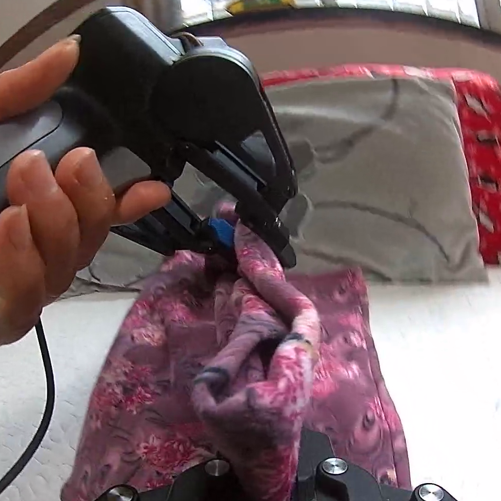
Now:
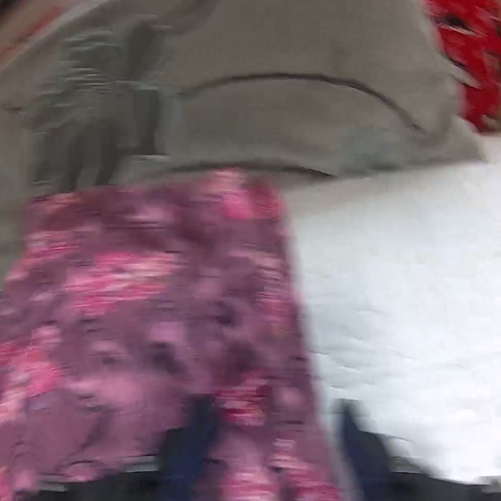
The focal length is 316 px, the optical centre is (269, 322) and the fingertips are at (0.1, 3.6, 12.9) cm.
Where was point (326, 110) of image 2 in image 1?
[397, 237]
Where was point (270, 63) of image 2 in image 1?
[373, 200]
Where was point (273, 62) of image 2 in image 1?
[375, 200]
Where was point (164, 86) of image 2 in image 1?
[310, 196]
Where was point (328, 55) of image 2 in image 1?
[407, 203]
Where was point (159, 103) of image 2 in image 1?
[303, 205]
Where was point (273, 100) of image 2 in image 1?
[370, 224]
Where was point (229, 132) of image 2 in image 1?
[340, 238]
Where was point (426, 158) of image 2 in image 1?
[450, 278]
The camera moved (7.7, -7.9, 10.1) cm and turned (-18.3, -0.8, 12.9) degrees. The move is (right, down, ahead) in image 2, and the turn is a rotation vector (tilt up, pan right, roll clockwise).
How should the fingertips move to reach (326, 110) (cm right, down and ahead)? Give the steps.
Match in image 1: (397, 237)
Lens distortion: too large to triangulate
Depth by eye ≈ 18.1 cm
Right of the camera ≈ 4.0 cm
Down from the camera ≈ -14.7 cm
Offset = (right, down, depth) - fingertips = (4.0, -14.7, 18.1) - (0.1, 3.6, 12.9) = (3.9, -18.3, 5.2) cm
Between the fingers? no
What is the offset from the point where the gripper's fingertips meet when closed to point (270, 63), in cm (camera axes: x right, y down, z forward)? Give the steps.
Match in image 1: (373, 200)
Lens distortion: too large to triangulate
Depth by eye ≈ 16.2 cm
Right of the camera ≈ 0.0 cm
Down from the camera ≈ -17.6 cm
Offset = (right, down, depth) - fingertips = (0.0, -17.6, 16.2) - (0.1, 3.6, 12.9) = (-0.1, -21.2, 3.3) cm
Between the fingers? no
